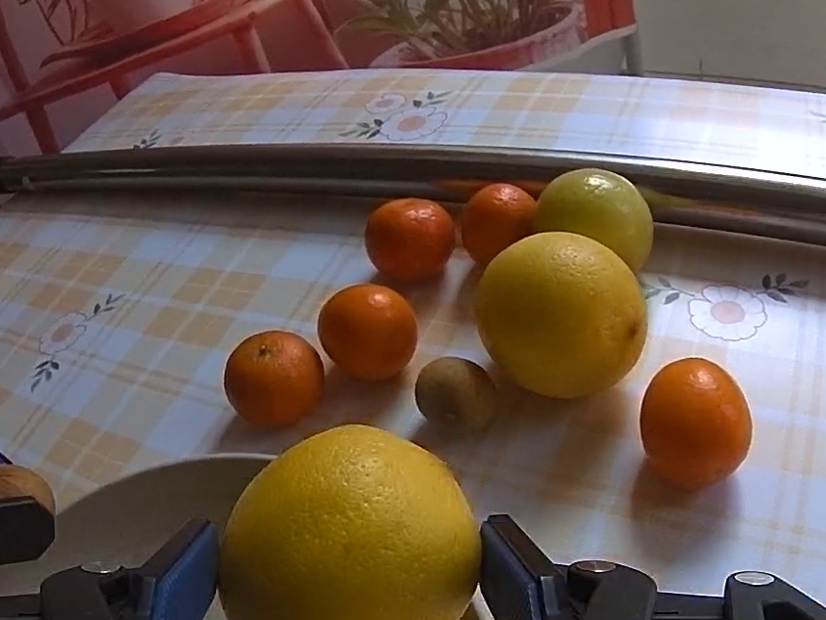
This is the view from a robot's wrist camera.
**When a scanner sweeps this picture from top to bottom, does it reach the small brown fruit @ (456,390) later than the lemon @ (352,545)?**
No

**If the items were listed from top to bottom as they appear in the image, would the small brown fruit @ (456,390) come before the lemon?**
Yes

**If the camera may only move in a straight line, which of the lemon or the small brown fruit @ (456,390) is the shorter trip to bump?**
The lemon

